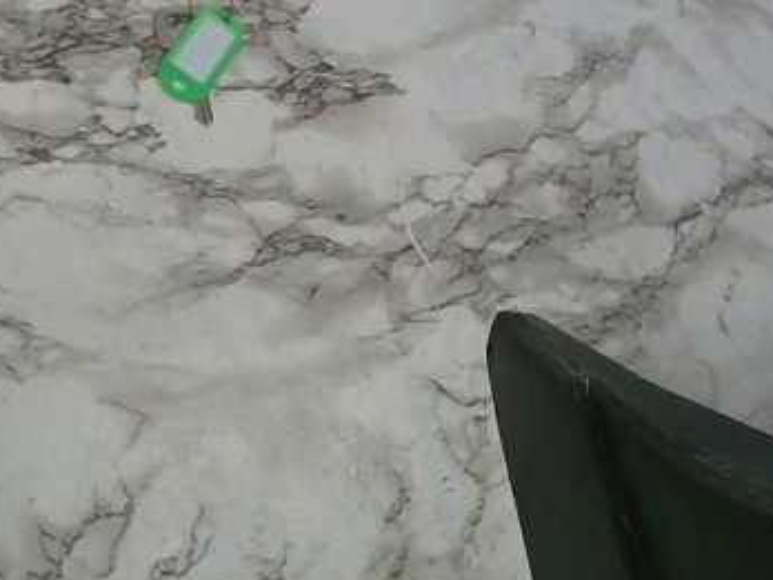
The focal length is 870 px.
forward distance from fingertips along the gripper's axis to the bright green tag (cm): 20
